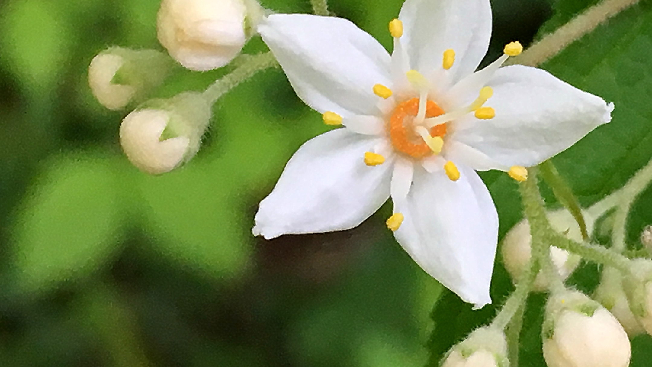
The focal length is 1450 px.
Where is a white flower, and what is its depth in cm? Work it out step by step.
Position in the image: (417, 125)
Edge pixels: (256, 214), (537, 69)
Apparent span = sqrt((537 - 256)^2 + (214 - 69)^2) = 316 px
Actual span: about 1.9 cm
Depth = focal length * actual span / apparent span = 1450 * 1.9 / 316 = 8.7 cm
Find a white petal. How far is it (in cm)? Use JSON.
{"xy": [533, 117], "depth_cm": 8.3}
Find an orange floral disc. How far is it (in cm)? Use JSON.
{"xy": [408, 130], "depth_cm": 8.7}
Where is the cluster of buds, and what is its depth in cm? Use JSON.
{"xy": [602, 316], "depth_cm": 8.5}
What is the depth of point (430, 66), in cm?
8.6
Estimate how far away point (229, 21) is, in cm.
8.4
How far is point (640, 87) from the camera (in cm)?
10.3
